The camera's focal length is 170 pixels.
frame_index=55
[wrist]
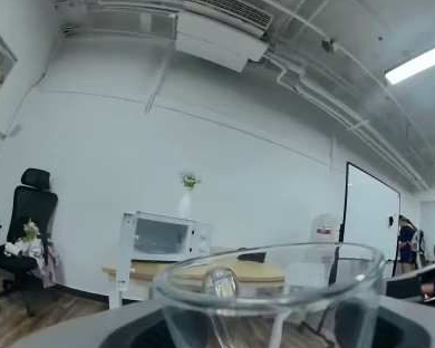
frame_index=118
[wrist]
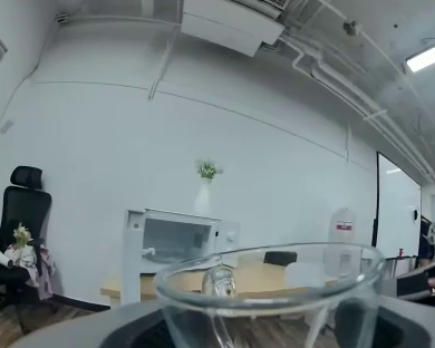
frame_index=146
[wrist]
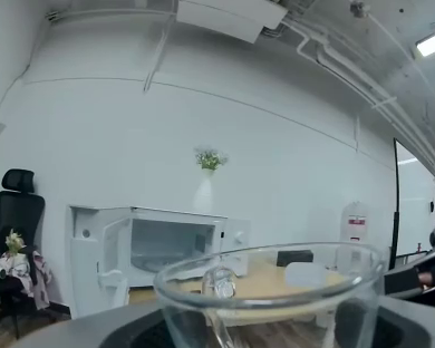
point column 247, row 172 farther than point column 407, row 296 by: 152 cm
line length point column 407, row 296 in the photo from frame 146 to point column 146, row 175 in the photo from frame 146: 159 cm
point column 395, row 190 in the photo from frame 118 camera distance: 97 cm
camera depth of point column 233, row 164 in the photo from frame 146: 158 cm
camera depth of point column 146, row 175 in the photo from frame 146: 145 cm
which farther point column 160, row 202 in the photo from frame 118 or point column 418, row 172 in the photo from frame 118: point column 418, row 172 in the photo from frame 118
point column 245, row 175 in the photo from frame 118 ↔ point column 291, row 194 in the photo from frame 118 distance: 59 cm
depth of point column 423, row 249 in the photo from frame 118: 123 cm
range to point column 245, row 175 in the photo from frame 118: 174 cm
